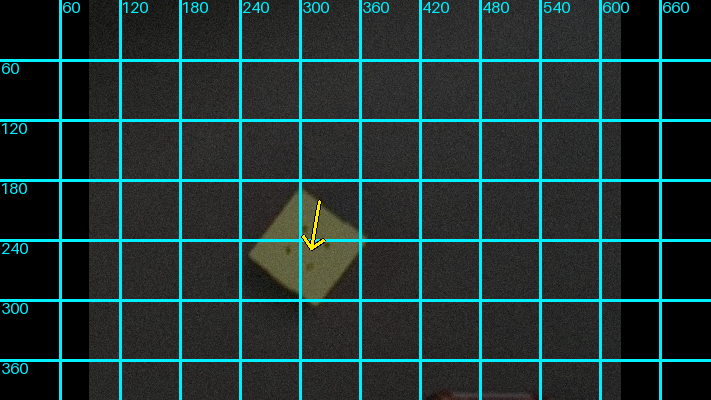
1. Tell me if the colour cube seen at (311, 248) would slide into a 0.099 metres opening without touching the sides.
yes
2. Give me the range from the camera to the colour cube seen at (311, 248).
roughly 0.536 metres
